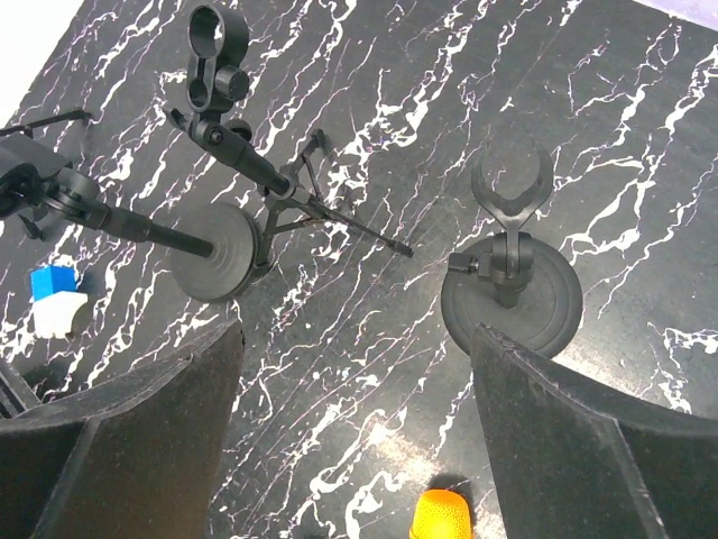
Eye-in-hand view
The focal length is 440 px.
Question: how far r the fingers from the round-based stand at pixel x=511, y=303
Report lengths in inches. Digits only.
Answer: 9.7

